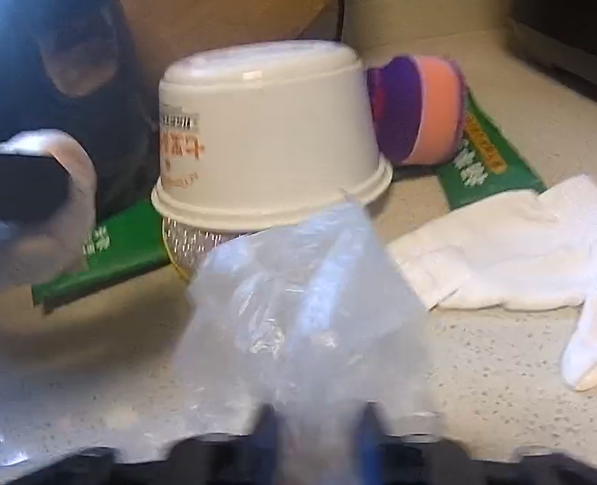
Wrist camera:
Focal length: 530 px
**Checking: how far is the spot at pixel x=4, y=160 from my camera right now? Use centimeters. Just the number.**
12.4

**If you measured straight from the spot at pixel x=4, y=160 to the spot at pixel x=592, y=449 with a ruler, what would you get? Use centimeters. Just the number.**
21.8

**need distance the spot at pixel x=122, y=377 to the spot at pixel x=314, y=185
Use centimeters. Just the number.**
13.5

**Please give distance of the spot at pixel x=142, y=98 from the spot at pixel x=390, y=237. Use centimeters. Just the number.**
18.4

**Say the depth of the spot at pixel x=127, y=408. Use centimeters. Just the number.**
22.9

